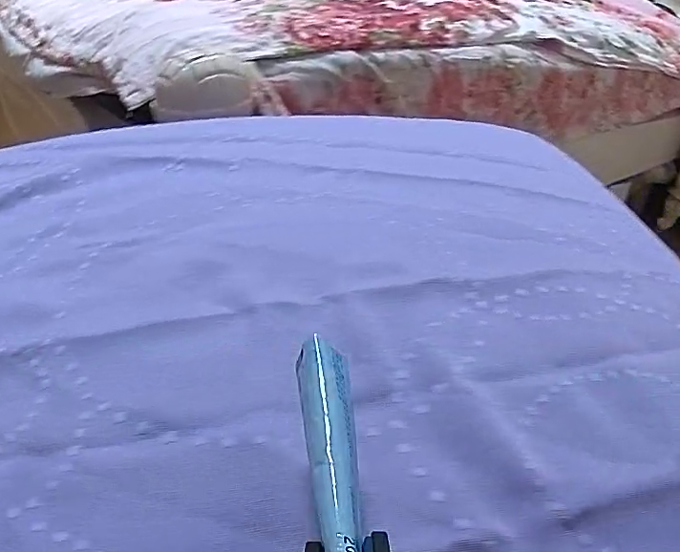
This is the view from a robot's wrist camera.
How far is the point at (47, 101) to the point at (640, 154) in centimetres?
Around 136.4 centimetres.
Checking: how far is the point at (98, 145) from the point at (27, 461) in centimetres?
It's about 23.3 centimetres.
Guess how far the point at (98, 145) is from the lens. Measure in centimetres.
It's 33.3 centimetres away.
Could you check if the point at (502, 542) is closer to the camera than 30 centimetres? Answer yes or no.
Yes.
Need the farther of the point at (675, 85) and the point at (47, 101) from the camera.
The point at (675, 85) is the farther one.
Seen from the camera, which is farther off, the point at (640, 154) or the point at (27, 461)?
The point at (640, 154) is farther.
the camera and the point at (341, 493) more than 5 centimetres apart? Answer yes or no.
Yes.
